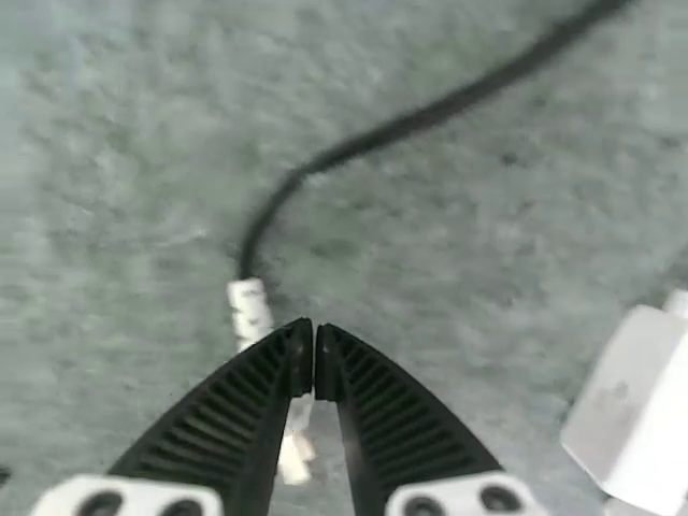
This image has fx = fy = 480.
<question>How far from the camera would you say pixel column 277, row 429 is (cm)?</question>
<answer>Around 10.1 cm.</answer>
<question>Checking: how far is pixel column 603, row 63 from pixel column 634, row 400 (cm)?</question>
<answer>Around 8.8 cm.</answer>
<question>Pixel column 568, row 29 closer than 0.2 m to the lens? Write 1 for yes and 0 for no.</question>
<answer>1</answer>
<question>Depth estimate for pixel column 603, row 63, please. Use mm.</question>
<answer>Around 125 mm.</answer>
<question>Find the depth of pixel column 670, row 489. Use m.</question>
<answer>Around 0.125 m.</answer>
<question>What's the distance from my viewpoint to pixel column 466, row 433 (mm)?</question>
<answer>Around 89 mm.</answer>
